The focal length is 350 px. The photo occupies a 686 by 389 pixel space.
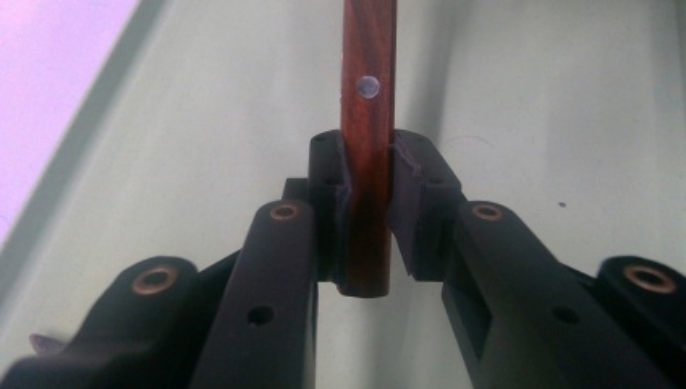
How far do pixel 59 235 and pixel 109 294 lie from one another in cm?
12.9

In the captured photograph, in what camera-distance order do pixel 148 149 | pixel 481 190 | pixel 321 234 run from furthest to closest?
1. pixel 148 149
2. pixel 481 190
3. pixel 321 234

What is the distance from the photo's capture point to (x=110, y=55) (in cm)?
17.5

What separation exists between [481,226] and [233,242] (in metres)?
0.103

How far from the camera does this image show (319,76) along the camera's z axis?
0.168 metres

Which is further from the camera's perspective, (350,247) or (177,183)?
(177,183)

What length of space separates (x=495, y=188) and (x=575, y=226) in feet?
0.100

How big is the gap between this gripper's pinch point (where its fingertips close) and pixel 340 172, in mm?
24

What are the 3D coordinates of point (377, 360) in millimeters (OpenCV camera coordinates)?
(12, 58, 122)

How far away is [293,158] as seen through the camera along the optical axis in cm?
15.4

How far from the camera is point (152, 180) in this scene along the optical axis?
0.159 meters

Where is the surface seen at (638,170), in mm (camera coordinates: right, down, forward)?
(112, -9, 132)

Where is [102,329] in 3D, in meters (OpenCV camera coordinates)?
(-0.036, 0.020, 0.052)

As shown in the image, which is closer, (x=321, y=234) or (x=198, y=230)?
(x=321, y=234)

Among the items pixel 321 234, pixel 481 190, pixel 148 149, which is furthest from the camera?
pixel 148 149

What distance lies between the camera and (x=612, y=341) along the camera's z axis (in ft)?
0.158

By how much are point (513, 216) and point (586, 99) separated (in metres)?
0.104

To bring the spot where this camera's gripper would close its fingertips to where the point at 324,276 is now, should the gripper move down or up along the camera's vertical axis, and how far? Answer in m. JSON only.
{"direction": "down", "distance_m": 0.025}

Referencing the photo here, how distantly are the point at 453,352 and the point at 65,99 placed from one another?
0.226m

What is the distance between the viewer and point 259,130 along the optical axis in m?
0.161

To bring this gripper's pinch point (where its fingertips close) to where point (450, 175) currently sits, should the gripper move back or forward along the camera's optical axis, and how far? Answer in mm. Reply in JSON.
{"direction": "back", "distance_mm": 24}

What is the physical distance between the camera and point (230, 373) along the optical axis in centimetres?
4.5

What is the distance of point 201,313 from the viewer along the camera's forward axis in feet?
0.210

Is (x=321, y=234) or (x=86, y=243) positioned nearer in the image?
(x=321, y=234)

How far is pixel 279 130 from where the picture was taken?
6.30 inches

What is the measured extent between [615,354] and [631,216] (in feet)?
0.351

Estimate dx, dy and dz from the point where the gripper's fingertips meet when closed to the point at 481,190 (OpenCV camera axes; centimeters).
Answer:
(5.0, 0.3, 3.0)
